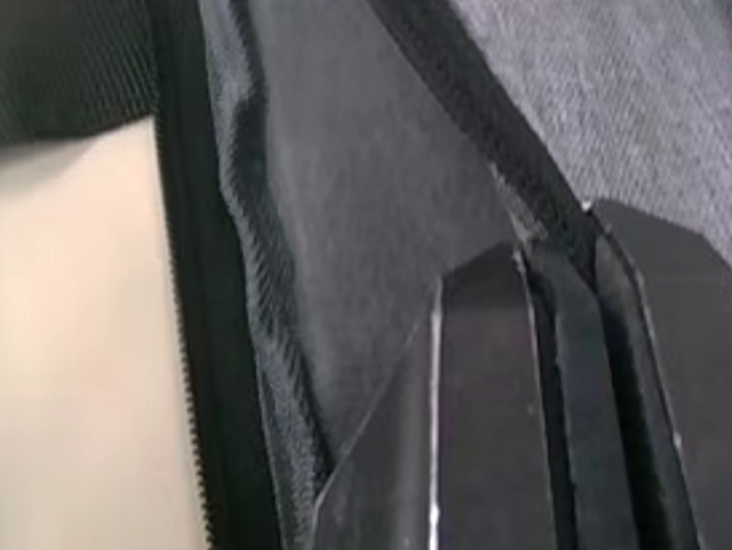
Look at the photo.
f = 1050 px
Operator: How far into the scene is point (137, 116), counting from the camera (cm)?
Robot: Somewhere near 16.2 centimetres.
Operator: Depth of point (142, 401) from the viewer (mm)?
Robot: Point (142, 401) sits about 149 millimetres away.
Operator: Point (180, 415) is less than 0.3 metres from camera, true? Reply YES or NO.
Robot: YES
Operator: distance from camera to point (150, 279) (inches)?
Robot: Maybe 6.0 inches.
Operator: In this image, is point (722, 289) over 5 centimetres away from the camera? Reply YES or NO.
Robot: YES
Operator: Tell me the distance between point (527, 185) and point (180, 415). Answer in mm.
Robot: It comes to 70 millimetres.
